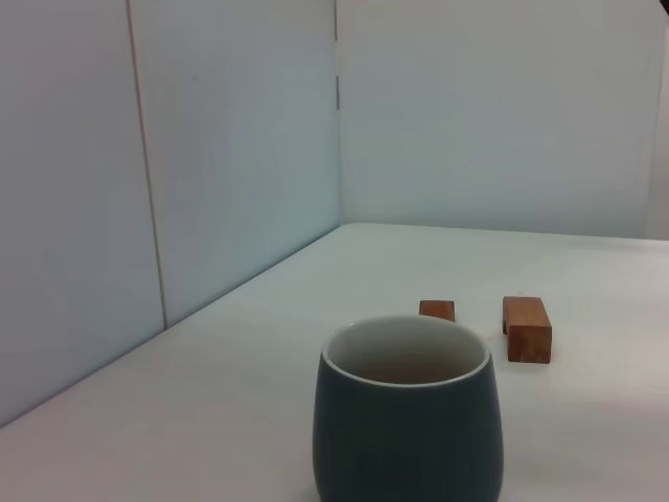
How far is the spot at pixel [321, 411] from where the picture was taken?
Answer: About 11.3 inches.
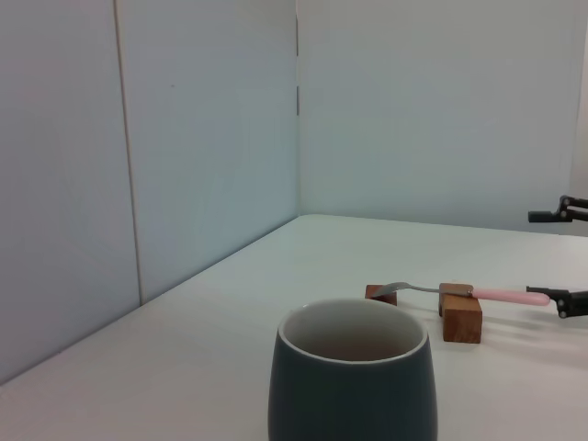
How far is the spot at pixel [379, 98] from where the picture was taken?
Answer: About 31.9 inches.
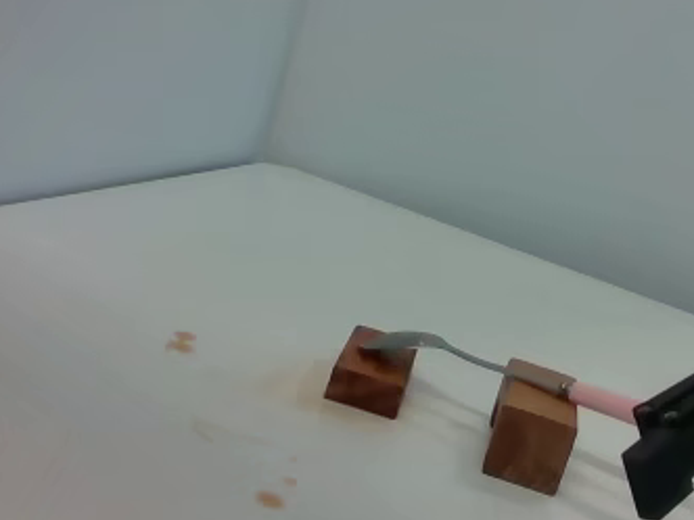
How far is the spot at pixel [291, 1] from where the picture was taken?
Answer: About 33.5 inches.
